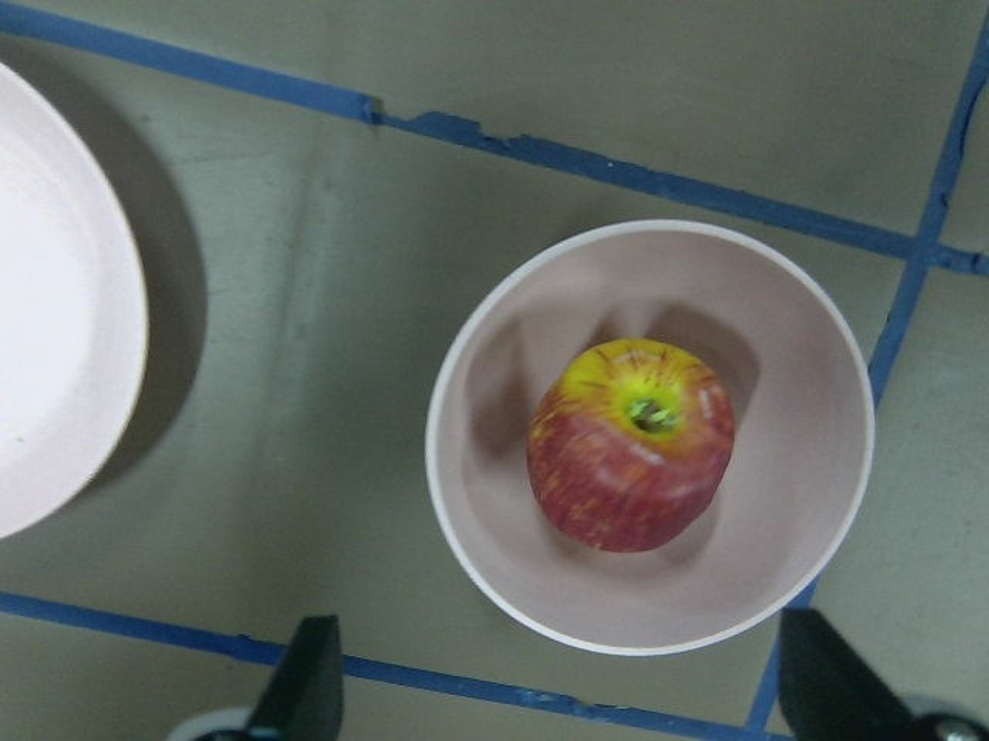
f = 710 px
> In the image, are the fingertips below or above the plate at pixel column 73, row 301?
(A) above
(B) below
B
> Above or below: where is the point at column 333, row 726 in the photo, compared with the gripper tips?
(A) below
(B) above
A
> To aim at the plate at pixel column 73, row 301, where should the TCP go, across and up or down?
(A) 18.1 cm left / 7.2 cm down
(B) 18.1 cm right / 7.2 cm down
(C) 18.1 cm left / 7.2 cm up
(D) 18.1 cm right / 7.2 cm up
C
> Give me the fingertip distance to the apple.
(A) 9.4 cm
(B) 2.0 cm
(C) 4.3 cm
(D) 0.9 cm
A
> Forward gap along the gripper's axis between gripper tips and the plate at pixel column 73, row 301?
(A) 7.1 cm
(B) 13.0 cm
B
